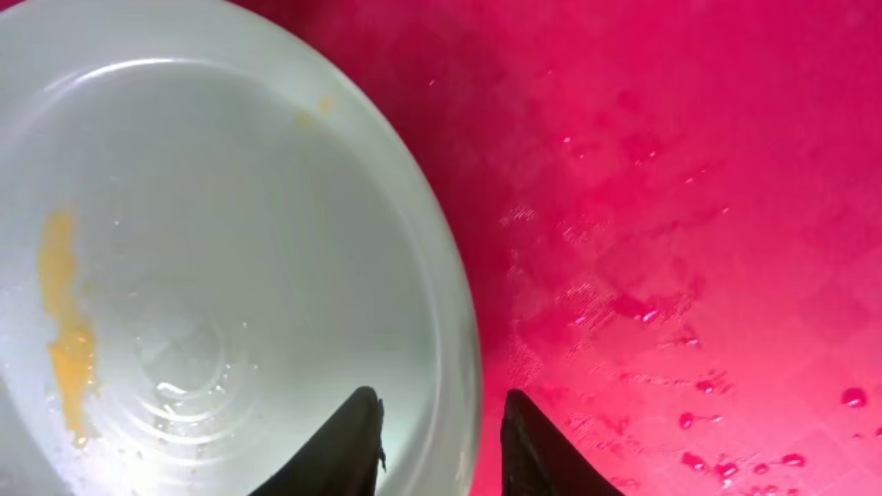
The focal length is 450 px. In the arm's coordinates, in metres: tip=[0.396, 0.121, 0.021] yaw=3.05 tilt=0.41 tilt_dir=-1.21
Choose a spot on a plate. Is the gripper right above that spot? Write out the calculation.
Plate: pixel (234, 280)
Going straight down, the gripper lands at: (452, 375)
Error right in the image ≈ -0.062 m
Error up in the image ≈ 0.023 m
Image right, in the arm's axes = (cos(yaw), sin(yaw)) = (cos(3.05), sin(3.05)) = (-0.996, 0.091)
Image up, in the arm's axes = (-sin(yaw), cos(yaw)) = (-0.091, -0.996)
Move = error right × image right + error up × image up = -0.062 × (-0.996, 0.091) + 0.023 × (-0.091, -0.996) = (0.060, -0.029) m
New position = tip + move = (0.396, 0.121) + (0.060, -0.029) = (0.456, 0.092) m
Distance to move = √(0.060² + (-0.029)²) = 0.067 m
Lined up (within 0.02 m)? 0.067 ≥ 0.02, so no
